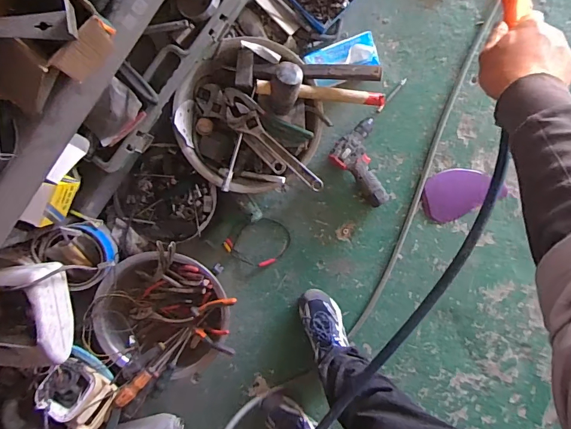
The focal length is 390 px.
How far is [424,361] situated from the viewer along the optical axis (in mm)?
1146

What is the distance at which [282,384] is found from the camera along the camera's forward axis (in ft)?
3.765

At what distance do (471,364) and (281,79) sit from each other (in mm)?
980

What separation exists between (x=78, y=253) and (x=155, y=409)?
20.18 inches

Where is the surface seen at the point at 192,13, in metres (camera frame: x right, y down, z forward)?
(-0.203, -0.438, 0.847)

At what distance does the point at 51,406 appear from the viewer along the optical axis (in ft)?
2.988

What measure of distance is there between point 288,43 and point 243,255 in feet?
1.845

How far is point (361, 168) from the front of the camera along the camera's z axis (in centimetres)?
101.6

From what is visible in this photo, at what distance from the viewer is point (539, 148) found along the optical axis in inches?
13.83

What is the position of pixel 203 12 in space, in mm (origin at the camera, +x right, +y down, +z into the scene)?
(-173, -427, 822)

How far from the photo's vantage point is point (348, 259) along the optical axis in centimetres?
110.2

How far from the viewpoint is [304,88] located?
2.902ft

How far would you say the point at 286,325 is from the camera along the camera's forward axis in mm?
1141

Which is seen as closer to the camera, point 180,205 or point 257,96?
point 257,96

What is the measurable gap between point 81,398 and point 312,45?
1.046m

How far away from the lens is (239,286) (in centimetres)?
111.6

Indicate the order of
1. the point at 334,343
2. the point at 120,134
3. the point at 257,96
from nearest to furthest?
1. the point at 120,134
2. the point at 257,96
3. the point at 334,343

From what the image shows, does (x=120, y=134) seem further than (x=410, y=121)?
No

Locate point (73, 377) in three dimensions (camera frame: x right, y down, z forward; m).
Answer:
(-0.522, 0.403, 0.959)

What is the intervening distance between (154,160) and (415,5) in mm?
795

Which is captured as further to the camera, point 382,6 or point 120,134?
point 382,6

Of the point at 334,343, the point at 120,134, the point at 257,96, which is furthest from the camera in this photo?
the point at 334,343

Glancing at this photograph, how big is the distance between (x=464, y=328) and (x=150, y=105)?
1040 millimetres
